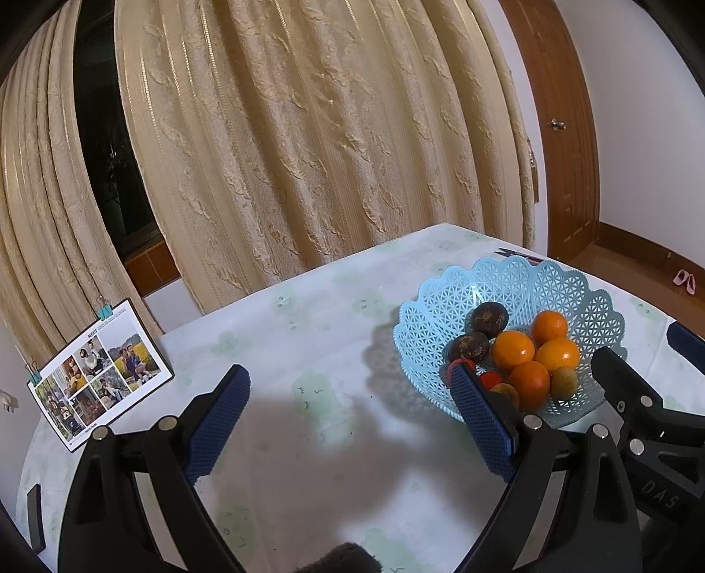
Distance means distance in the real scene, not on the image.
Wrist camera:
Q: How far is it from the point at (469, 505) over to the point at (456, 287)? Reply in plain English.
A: My estimate is 22.4 centimetres.
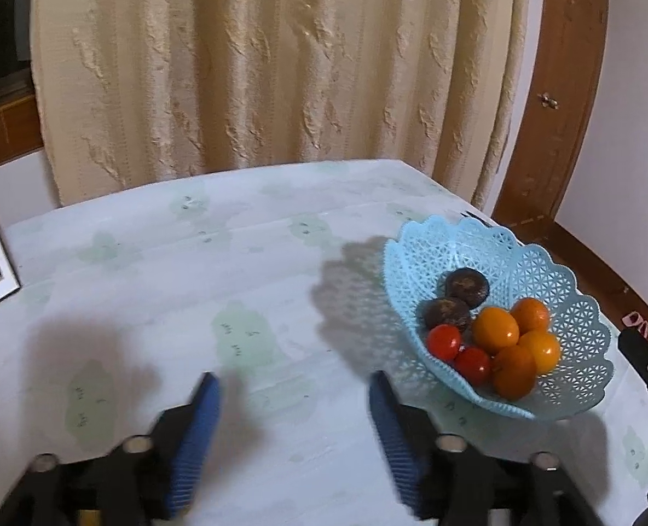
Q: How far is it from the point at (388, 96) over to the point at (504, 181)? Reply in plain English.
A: My estimate is 99.9 centimetres.
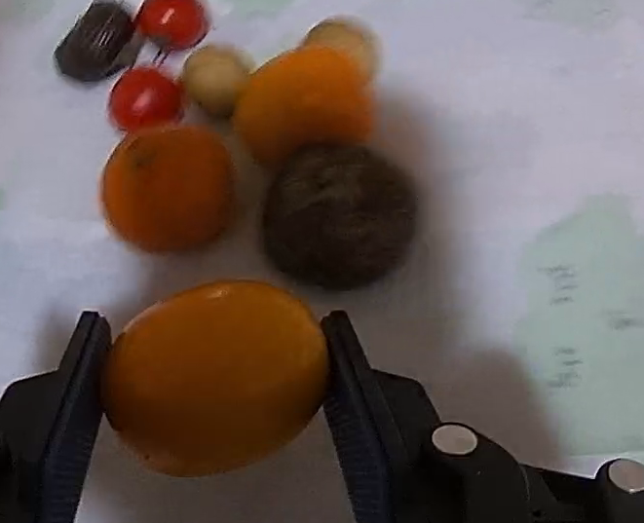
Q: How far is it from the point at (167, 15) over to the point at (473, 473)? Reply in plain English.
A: My estimate is 20.8 centimetres.
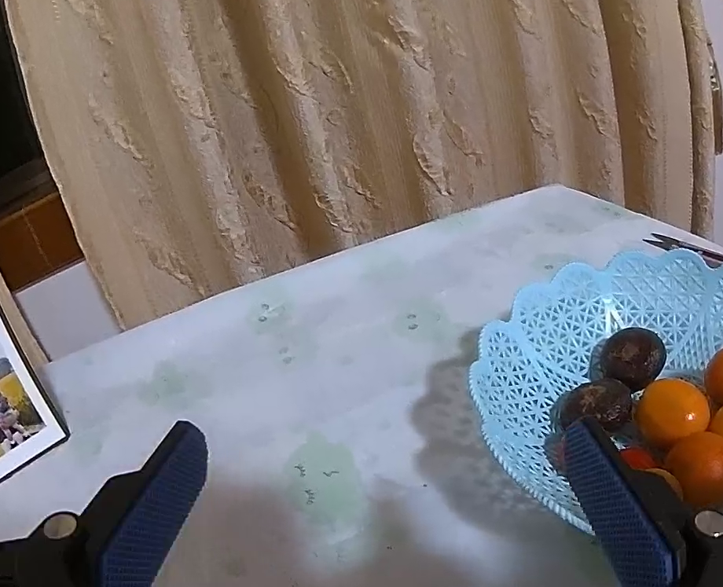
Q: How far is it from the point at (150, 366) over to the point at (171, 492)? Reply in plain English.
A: My estimate is 37.5 centimetres.
